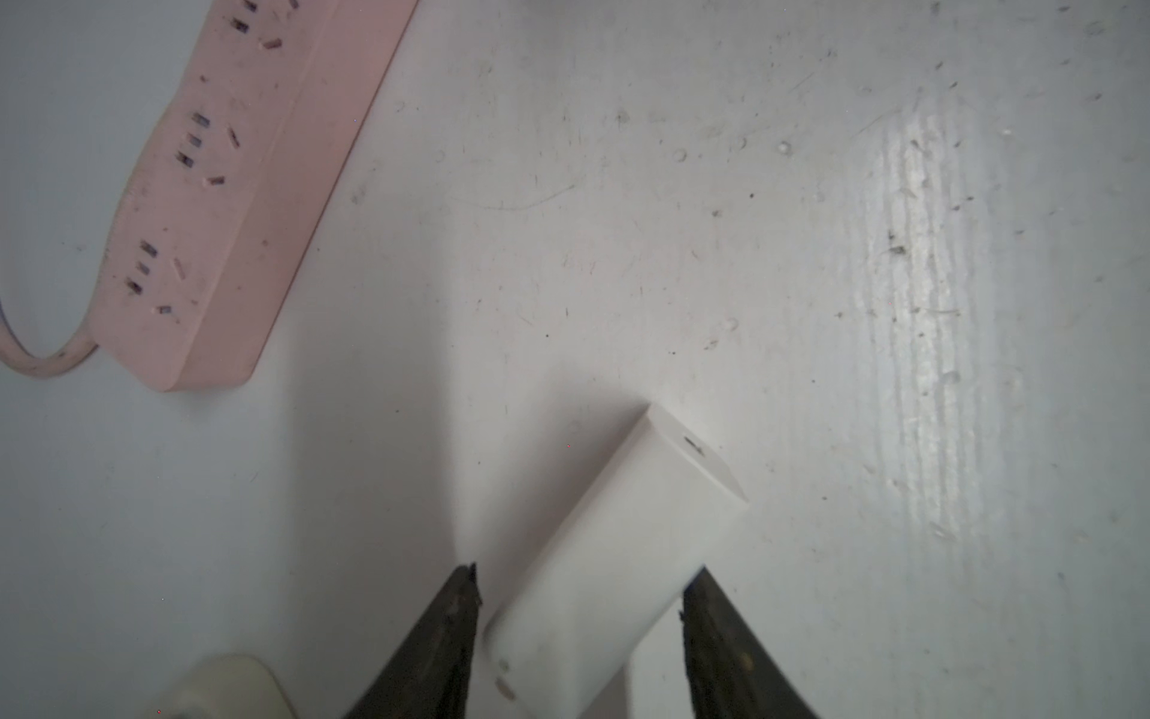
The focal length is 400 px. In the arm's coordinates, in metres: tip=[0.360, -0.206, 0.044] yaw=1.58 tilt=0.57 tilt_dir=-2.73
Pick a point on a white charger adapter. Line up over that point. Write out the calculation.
White charger adapter: at (629, 535)
Spot straight below the gripper: (573, 580)
Gap right in the picture ≈ 0.014 m
Gap up in the picture ≈ 0.014 m
Picture right, in the arm's axes = (cos(yaw), sin(yaw)) = (cos(1.58), sin(1.58)) = (-0.009, 1.000)
Picture up, in the arm's axes = (-sin(yaw), cos(yaw)) = (-1.000, -0.009)
Move = gap right · picture right + gap up · picture up = 0.014 · (-0.009, 1.000) + 0.014 · (-1.000, -0.009) = (-0.014, 0.014) m
Target = tip + move = (0.360, -0.206) + (-0.014, 0.014) = (0.346, -0.192) m
Distance to move = √((-0.014)² + 0.014²) = 0.01980 m
Lined up before moving (within 0.02 m)? 0.01980 < 0.02, so yes
